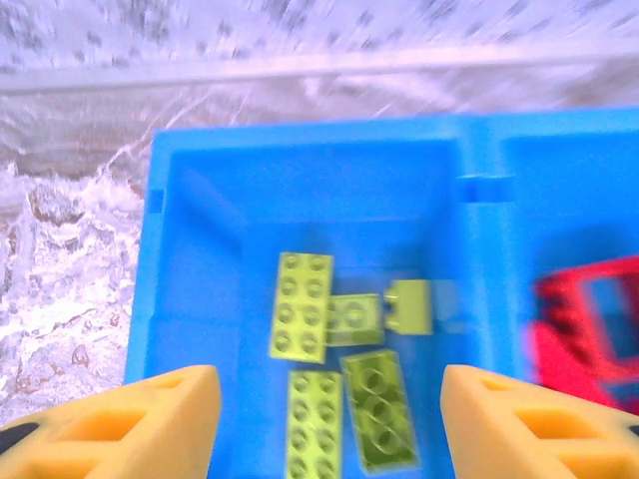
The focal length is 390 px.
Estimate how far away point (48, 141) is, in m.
0.330
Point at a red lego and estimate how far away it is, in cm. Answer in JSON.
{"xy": [569, 303], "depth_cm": 22.4}
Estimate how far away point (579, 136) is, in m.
0.168
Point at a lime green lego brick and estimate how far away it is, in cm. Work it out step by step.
Pixel: (314, 423)
Edges: (287, 424), (341, 426)
Apparent span = sqrt((341 - 287)^2 + (426 - 424)^2) = 54 px
True span ≈ 3.3 cm
Depth = focal length * true span / apparent span = 390 * 3.3 / 54 = 23.8 cm
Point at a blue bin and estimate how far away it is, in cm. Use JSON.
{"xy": [477, 205], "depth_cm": 16.4}
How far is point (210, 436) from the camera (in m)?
0.087
